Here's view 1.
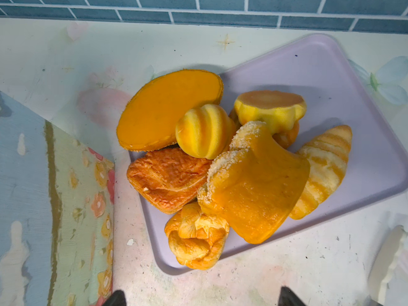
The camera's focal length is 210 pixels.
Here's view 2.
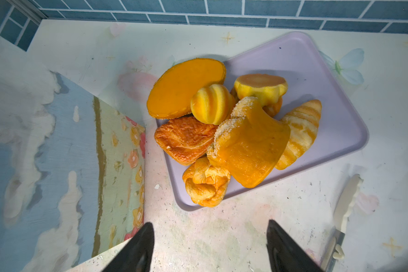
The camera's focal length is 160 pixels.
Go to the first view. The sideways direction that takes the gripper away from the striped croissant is left.
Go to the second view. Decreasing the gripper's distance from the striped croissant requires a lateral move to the right.
